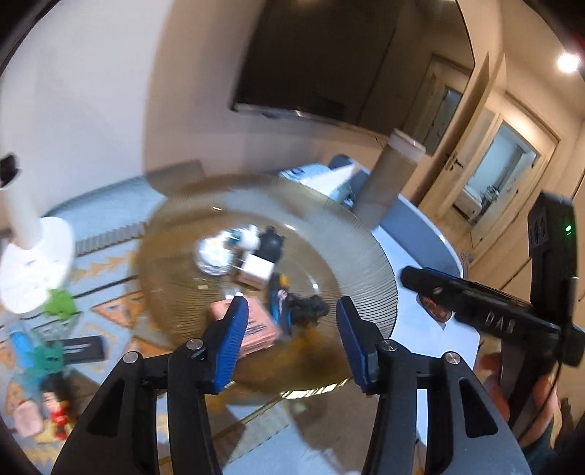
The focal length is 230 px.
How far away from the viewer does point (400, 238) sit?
1.449 ft

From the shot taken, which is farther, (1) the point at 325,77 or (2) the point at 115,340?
(1) the point at 325,77

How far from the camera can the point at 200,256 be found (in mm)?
233

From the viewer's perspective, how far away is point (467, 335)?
31.8 cm

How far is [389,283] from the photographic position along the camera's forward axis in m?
0.232

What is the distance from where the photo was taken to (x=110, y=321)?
0.164 m

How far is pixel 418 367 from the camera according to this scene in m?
0.064

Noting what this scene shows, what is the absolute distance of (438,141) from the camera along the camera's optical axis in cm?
72.0

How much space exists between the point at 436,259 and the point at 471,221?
4.830 meters

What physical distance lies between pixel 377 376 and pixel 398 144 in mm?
359

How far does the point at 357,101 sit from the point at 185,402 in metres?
0.429

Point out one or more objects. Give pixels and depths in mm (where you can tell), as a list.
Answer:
- pink box (252, 327)
- amber ribbed glass bowl (365, 255)
- black lighter (278, 303): 237 mm

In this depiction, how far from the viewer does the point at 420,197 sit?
1.542 m

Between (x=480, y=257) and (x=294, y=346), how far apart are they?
3.557 metres

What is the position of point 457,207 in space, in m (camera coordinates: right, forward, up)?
(3.595, 3.821, 0.793)

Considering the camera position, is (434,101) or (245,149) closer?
(245,149)

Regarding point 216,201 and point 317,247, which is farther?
point 317,247

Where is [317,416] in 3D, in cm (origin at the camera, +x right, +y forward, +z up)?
(2.7, 17.0, -16.8)
